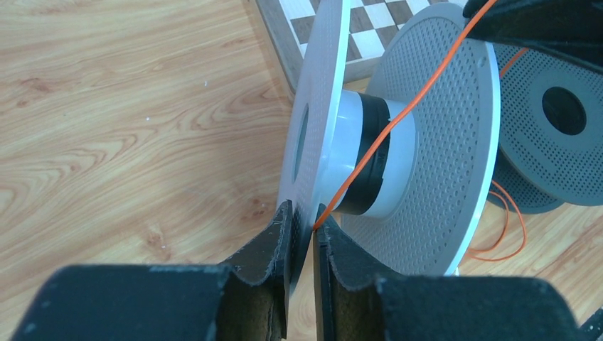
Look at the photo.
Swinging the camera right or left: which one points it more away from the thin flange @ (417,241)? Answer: left
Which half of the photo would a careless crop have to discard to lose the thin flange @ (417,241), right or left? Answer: right
